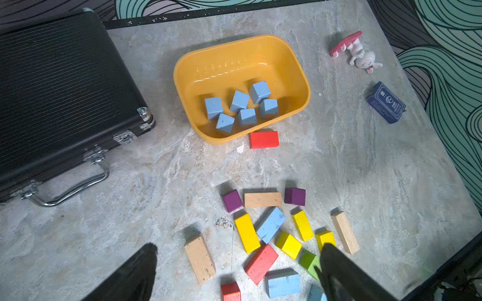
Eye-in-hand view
Input: What forward distance along the tool axis separates the fingertips from the rounded yellow plastic tub at <247, 55>? Round it. Tell me briefly.
Output: About 35 centimetres.
Input: Does the end effector have to travel left to line up with the rounded yellow plastic tub at <247, 55>?
Output: No.
Input: tell me up or down in the wrist image to point at the rounded yellow plastic tub at <247, 55>
Answer in a sentence.
Output: Go up.
